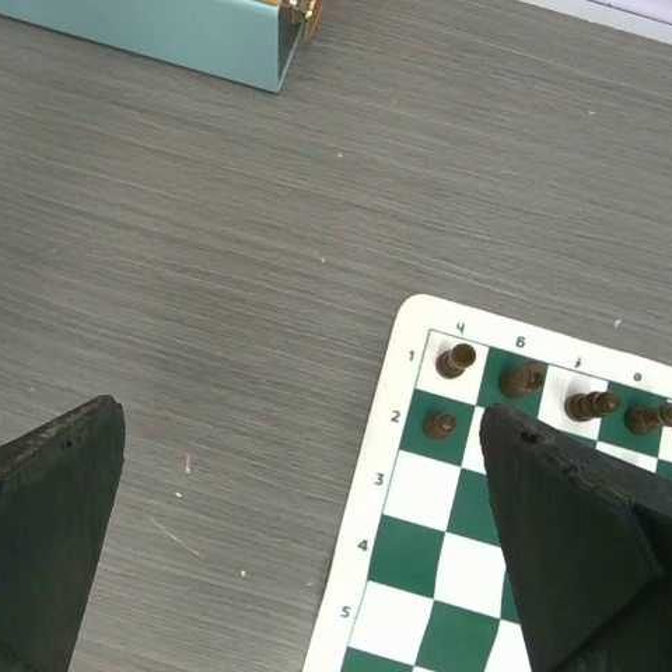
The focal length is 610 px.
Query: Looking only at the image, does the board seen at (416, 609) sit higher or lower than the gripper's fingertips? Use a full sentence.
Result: In the image, the board seen at (416, 609) appears lower than the gripper's fingertips.
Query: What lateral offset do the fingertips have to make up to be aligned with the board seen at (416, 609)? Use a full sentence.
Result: The lateral move that lines the hand up with the board is 61 mm right.
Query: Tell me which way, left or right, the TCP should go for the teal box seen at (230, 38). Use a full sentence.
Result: Relative to the gripper, the teal box is on the left.
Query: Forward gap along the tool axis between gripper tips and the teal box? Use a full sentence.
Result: To be level with the teal box, the gripper must still advance 277 mm.
